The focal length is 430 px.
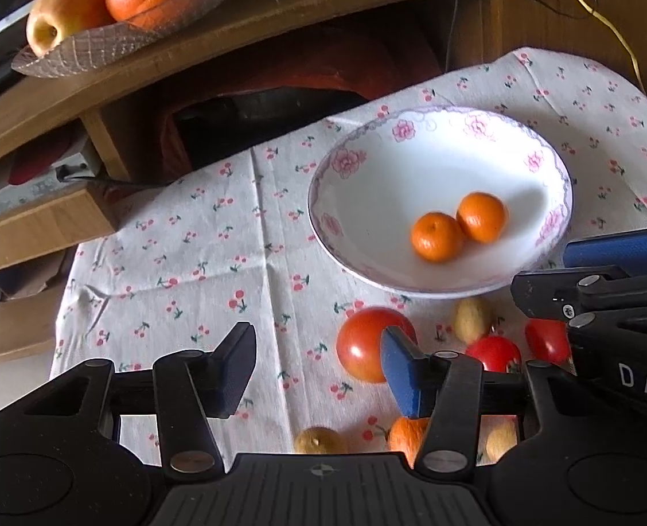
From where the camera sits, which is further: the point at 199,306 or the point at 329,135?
the point at 329,135

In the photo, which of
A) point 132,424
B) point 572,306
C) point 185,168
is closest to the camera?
point 572,306

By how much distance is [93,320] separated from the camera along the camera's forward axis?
308mm

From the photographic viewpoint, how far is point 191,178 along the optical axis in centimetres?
39.6

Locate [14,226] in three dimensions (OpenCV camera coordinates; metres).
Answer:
(-0.312, -0.032, 0.351)

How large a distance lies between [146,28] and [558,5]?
0.401 m

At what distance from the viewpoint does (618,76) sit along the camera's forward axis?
1.132 ft

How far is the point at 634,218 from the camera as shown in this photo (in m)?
0.258

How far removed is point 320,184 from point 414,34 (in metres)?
0.350

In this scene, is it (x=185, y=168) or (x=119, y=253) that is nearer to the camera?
(x=119, y=253)

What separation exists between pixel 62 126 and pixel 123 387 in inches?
17.29

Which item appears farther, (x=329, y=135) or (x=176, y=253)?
(x=329, y=135)

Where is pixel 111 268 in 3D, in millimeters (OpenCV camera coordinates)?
(-185, 7, 343)

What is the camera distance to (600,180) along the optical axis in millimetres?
288

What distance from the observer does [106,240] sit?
14.74 inches

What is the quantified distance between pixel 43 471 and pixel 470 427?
0.074m

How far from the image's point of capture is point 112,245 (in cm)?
36.7

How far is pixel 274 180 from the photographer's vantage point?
37.2cm

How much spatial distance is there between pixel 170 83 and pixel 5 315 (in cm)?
45.7

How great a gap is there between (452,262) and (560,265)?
0.248 ft

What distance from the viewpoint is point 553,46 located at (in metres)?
0.375

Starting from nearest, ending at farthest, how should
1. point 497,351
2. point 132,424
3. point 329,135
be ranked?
point 497,351 → point 132,424 → point 329,135

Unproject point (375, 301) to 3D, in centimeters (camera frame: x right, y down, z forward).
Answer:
(3.4, 2.5, 27.4)
